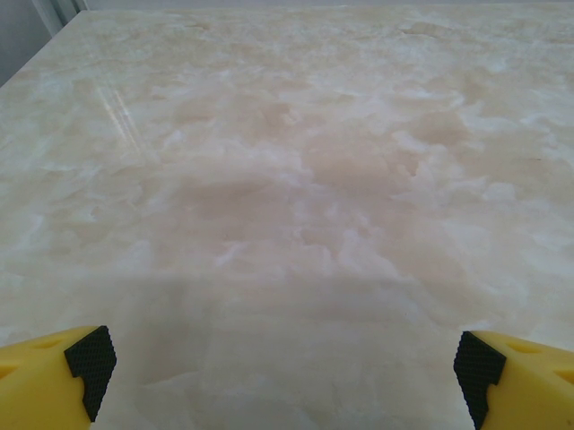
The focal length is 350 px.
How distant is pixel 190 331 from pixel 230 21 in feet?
1.036

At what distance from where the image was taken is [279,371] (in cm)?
14.5

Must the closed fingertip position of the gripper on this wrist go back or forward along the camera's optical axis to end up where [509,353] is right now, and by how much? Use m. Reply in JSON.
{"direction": "back", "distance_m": 0.018}

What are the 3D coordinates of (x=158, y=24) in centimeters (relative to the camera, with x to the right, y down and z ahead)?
(-12.6, -19.9, 35.8)

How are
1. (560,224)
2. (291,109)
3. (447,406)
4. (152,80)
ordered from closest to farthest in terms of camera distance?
(447,406) → (560,224) → (291,109) → (152,80)

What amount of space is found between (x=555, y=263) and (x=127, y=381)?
0.202 meters

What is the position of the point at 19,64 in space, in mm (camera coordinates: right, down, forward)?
(-261, -153, 348)

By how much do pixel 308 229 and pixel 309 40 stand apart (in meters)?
0.211

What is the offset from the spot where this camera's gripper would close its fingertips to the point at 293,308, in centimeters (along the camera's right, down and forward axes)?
(0.5, 0.7, 6.8)

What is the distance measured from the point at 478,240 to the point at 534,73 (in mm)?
178

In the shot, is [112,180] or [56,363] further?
[112,180]

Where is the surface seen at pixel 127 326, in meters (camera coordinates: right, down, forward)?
(-0.070, 0.050, 0.160)

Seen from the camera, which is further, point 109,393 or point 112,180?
point 112,180

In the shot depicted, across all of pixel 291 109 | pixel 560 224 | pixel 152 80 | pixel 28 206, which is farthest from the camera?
pixel 152 80

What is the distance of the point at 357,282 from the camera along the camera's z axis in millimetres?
167

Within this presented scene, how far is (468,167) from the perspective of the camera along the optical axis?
20.9 cm

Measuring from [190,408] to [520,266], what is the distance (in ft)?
0.531

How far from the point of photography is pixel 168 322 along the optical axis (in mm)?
160

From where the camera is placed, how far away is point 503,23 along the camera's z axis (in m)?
0.318

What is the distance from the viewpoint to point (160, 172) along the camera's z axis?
8.73 inches

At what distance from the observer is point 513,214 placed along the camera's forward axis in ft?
0.611

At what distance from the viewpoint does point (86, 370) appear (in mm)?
84

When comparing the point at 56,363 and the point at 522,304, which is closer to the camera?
the point at 56,363

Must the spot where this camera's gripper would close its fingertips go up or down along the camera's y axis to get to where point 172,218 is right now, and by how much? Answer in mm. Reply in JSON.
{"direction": "up", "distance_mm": 34}

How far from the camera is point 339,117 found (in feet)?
0.806

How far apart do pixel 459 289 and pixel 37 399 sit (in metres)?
0.161

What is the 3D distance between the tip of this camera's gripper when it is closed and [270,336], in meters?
0.063
